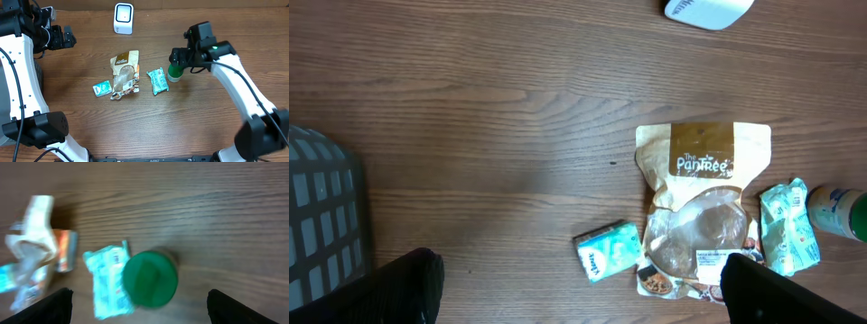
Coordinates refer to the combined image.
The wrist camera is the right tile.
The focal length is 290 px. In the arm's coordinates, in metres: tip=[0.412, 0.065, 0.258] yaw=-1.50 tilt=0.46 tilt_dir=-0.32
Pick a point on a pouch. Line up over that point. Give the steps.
Pouch: pixel (704, 211)
Where the gripper would land: (538, 183)
Gap right in the image ≈ 0.195 m
Gap up in the image ≈ -0.031 m
Image right, in the arm's axes = (cos(yaw), sin(yaw)) = (cos(-1.50), sin(-1.50)) = (0.071, -0.997)
Image up, in the arm's axes = (-sin(yaw), cos(yaw)) = (0.997, 0.071)
Move = gap right × image right + gap up × image up = 0.195 × (0.071, -0.997) + (-0.031) × (0.997, 0.071) = (-0.017, -0.197) m
Goal = tip + move = (0.412, 0.065) + (-0.017, -0.197) = (0.395, -0.132) m
Length of the move = √((-0.017)² + (-0.197)²) = 0.198 m
Lined up before moving (within 0.02 m)? 0.198 ≥ 0.02, so no
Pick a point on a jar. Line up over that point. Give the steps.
Jar: pixel (840, 211)
Where the gripper would land: (538, 183)
Gap right in the image ≈ 0.390 m
Gap up in the image ≈ -0.036 m
Image right, in the arm's axes = (cos(yaw), sin(yaw)) = (cos(-1.50), sin(-1.50)) = (0.071, -0.997)
Image up, in the arm's axes = (-sin(yaw), cos(yaw)) = (0.997, 0.071)
Move = gap right × image right + gap up × image up = 0.390 × (0.071, -0.997) + (-0.036) × (0.997, 0.071) = (-0.008, -0.391) m
Goal = tip + move = (0.412, 0.065) + (-0.008, -0.391) = (0.404, -0.326) m
Length of the move = √((-0.008)² + (-0.391)²) = 0.391 m
Lined up before moving (within 0.02 m)? 0.391 ≥ 0.02, so no
